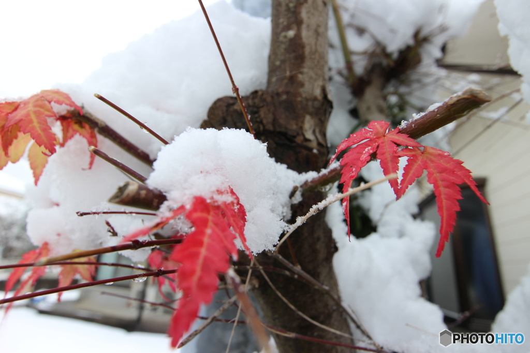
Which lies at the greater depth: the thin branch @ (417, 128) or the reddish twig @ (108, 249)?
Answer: the thin branch
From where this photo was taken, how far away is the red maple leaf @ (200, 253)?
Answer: roughly 3.8 in
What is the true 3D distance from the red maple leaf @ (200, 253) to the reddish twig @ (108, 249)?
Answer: roughly 1.8 in
